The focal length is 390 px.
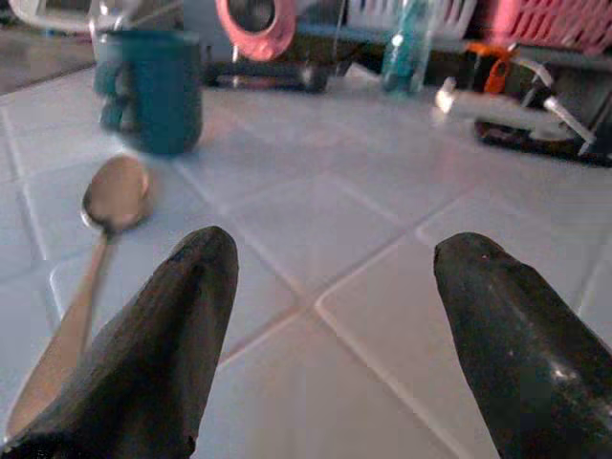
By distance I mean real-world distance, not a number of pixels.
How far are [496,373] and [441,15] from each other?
2.233 feet

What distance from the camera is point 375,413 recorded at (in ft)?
0.459

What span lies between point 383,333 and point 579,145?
0.371 meters

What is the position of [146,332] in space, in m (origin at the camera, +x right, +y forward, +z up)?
(-0.025, 0.061, -0.017)

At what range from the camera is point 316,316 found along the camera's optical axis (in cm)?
18.2

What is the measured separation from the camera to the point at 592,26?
0.581m

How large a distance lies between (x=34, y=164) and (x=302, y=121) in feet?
0.839

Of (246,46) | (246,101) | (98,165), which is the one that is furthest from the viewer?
(246,46)

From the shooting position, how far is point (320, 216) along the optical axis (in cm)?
26.0

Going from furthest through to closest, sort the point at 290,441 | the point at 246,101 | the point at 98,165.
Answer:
the point at 246,101 > the point at 98,165 > the point at 290,441

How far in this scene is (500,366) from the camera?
70 mm

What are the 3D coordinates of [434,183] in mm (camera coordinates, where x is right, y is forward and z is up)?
(106, 316, 34)

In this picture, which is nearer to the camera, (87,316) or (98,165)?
(87,316)

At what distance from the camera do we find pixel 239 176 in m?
0.302

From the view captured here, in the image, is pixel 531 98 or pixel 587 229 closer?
pixel 587 229

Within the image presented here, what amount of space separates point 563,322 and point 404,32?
1.916ft

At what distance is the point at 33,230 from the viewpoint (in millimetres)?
213

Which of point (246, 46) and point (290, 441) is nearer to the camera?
point (290, 441)

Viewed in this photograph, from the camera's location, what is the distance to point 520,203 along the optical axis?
0.966ft

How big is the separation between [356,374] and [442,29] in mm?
644

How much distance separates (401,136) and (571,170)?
0.535ft

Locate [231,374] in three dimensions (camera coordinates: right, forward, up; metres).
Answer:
(-0.028, 0.150, -0.059)

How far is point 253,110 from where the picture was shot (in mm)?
456
